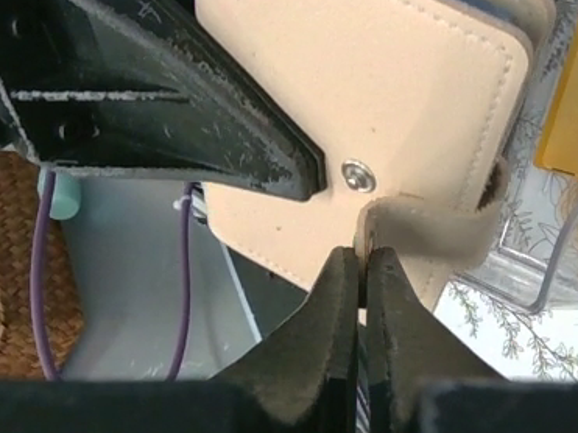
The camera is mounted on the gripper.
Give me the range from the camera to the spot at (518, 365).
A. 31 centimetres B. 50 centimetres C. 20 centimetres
A
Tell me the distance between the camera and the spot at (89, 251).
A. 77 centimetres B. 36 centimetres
A
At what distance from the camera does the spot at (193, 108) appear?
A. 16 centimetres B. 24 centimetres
A
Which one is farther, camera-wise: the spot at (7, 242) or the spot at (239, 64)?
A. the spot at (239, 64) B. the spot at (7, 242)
B
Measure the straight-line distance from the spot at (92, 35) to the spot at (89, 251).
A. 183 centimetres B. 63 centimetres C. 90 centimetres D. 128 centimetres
B
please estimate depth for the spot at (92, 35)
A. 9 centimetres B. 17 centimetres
B
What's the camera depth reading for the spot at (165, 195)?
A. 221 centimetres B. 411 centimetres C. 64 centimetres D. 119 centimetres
C
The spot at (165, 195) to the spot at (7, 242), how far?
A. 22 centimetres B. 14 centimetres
A
